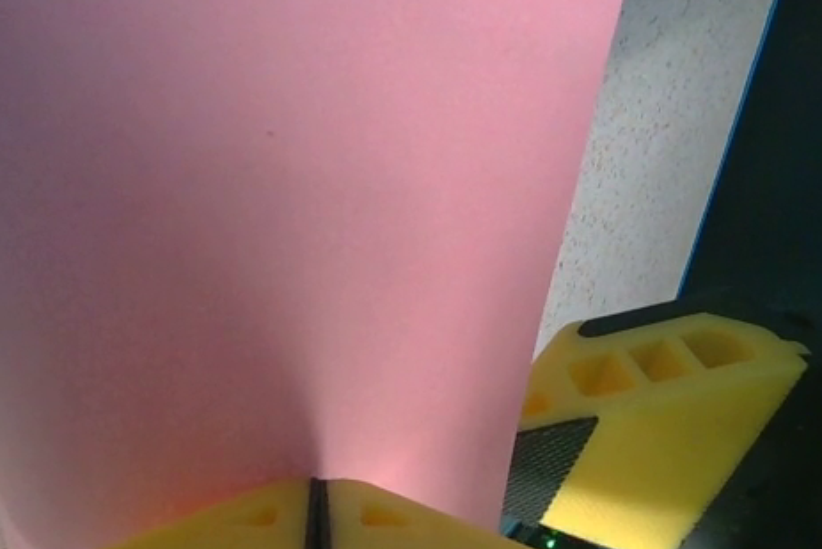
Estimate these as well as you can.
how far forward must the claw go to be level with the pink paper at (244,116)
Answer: 2.0 cm in the pointing direction.
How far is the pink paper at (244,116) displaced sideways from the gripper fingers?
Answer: Just about 1.0 cm left.
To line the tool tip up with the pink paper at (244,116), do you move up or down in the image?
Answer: Move the hand up.
